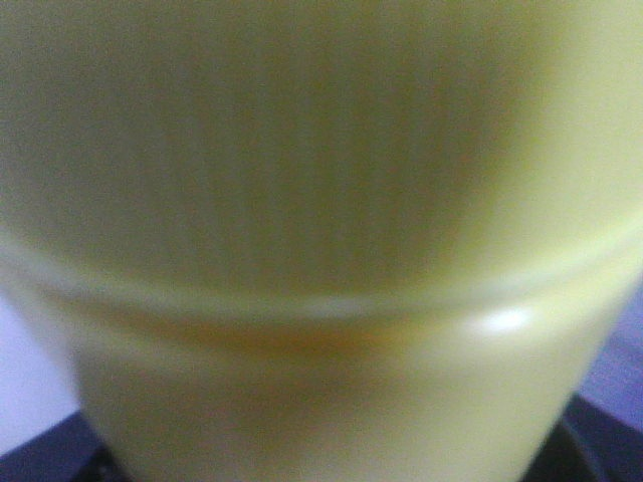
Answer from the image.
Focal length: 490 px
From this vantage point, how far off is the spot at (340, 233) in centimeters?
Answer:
13.1 cm
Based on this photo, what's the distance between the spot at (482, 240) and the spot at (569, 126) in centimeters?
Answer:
3.8 cm
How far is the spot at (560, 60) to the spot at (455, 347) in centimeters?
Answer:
7.8 cm
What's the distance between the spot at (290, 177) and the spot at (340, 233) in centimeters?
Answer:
2.0 cm
